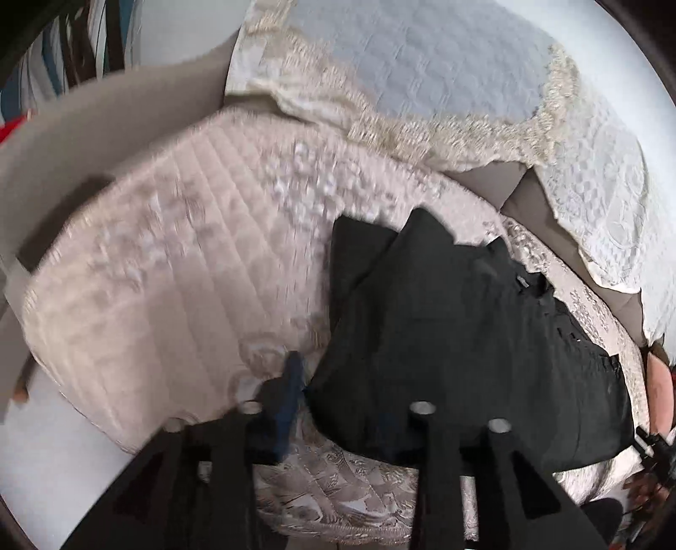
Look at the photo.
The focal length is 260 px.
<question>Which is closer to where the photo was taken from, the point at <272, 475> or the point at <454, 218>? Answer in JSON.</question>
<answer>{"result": "point at <272, 475>"}</answer>
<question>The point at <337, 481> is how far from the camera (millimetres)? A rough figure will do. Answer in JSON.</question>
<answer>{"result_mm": 139}</answer>
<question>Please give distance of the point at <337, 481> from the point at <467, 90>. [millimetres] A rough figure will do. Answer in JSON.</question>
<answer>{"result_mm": 613}</answer>
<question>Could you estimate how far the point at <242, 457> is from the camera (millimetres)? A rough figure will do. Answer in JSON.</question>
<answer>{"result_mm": 55}</answer>
